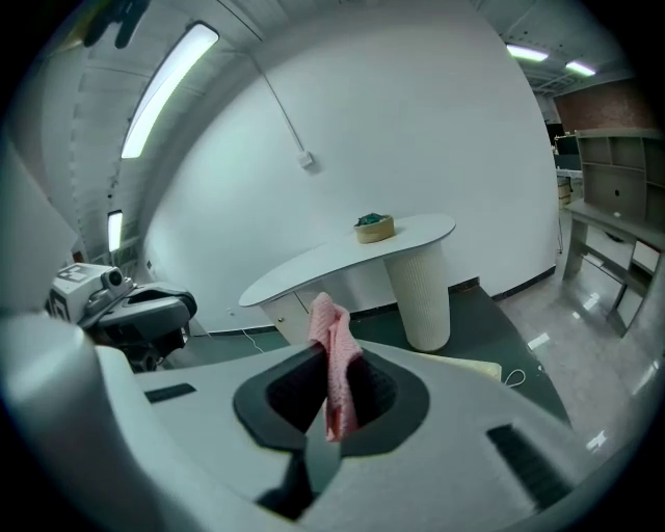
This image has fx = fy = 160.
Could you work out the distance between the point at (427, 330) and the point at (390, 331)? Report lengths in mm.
404 millimeters
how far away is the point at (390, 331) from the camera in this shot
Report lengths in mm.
1094 millimeters, roughly.
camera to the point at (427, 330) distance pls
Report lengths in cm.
Roughly 73.3 centimeters.
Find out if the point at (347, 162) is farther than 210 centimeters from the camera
no
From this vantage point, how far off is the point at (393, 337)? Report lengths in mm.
1039 millimeters from the camera.
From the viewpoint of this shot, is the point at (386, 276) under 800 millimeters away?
no
